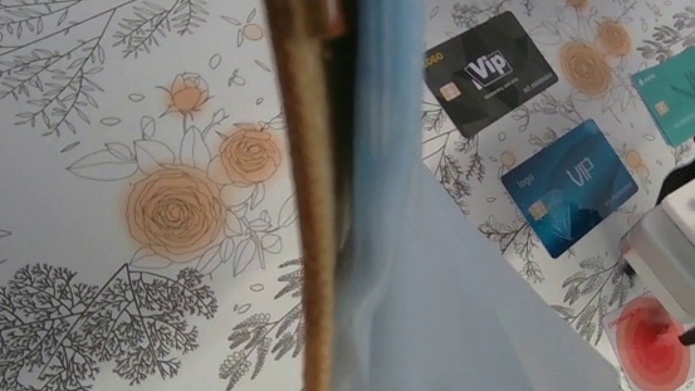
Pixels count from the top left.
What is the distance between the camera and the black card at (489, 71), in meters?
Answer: 0.316 meters
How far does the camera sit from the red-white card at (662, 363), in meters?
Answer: 0.304 meters
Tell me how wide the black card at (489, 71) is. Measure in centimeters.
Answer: 5.3 centimeters
